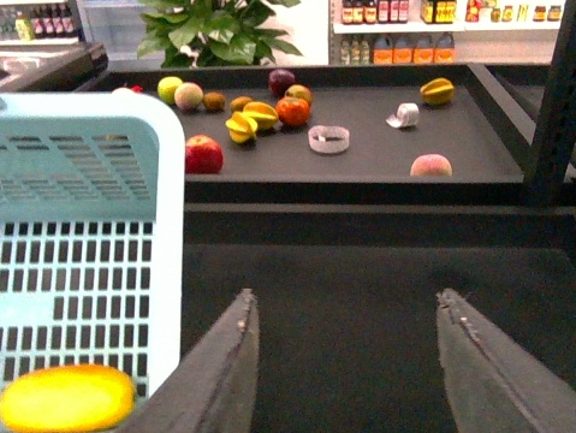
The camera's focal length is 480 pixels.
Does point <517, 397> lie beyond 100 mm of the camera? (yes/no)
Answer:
No.
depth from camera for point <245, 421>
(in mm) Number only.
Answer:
92
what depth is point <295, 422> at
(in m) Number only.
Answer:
0.569
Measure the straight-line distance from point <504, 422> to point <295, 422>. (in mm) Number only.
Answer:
539
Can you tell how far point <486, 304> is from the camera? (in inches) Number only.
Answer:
27.4
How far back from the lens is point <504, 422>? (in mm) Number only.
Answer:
73
